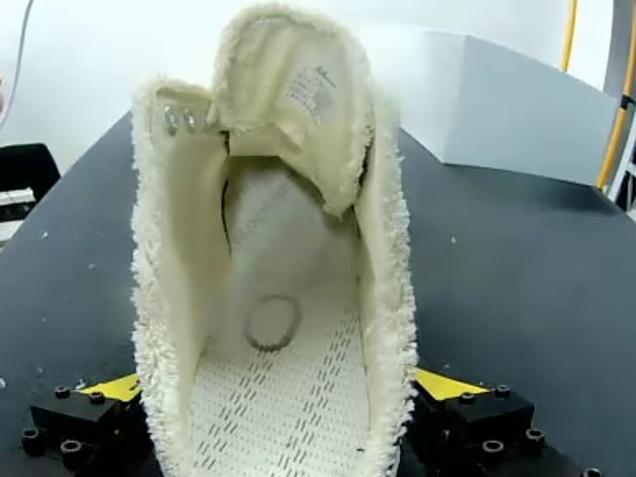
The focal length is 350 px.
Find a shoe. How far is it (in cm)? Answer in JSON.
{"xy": [274, 353], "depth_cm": 12.5}
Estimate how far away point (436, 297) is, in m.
0.171
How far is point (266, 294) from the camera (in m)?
0.146
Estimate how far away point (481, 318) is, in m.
0.158
